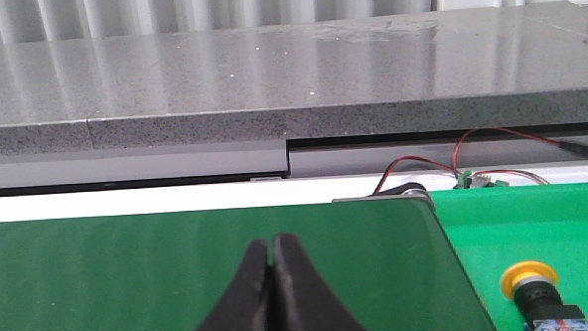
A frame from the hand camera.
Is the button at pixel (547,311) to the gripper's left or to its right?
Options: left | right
right
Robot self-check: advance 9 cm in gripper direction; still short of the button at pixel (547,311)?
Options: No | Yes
Yes
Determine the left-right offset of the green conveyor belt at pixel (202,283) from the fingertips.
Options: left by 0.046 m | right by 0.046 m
left by 0.046 m
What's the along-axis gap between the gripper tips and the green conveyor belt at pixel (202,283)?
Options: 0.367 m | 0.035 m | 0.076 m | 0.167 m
0.167 m
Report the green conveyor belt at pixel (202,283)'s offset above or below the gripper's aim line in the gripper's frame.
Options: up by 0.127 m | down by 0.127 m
down by 0.127 m
